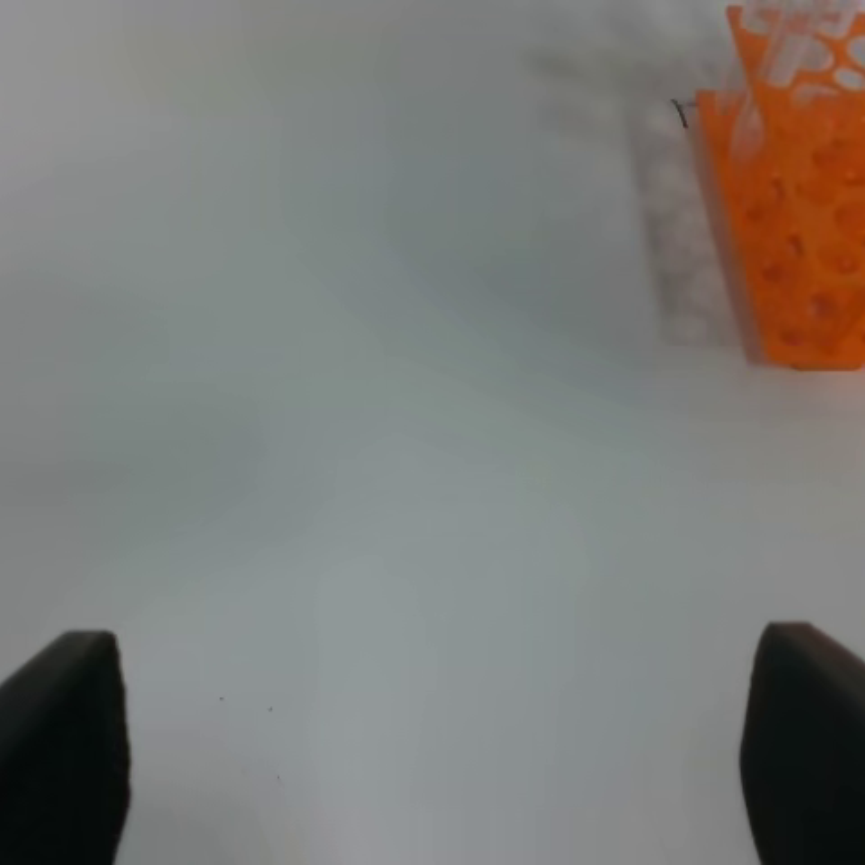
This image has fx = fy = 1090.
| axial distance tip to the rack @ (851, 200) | 32.5 cm |
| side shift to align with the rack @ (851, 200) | Right 16.9 cm |
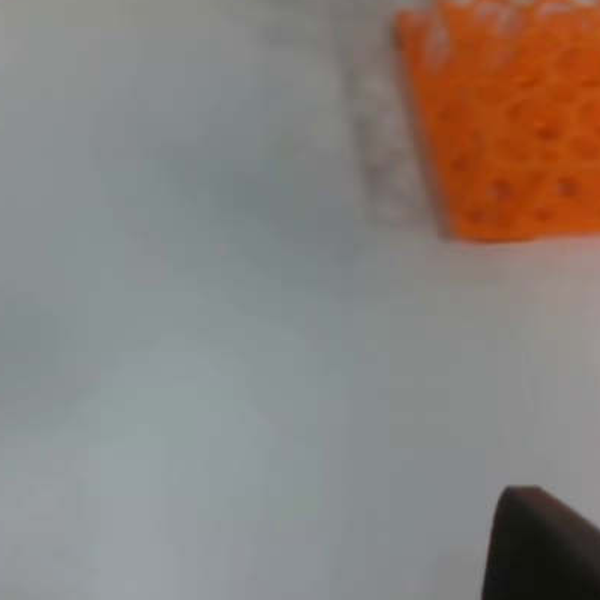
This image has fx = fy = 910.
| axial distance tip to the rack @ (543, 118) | 32.7 cm |
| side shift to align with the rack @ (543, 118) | Right 15.5 cm |
